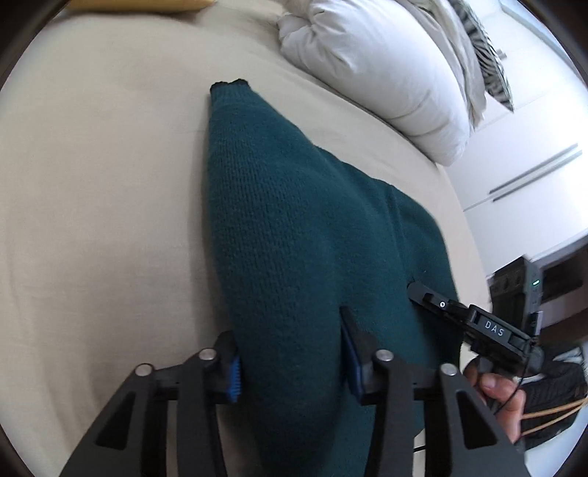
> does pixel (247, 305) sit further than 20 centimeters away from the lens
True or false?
False
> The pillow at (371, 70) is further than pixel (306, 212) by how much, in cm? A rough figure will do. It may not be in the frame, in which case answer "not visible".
13 centimeters.
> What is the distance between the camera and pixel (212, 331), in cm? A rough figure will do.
Estimated at 9 centimeters.
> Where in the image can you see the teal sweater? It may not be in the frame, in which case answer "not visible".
(294, 227)
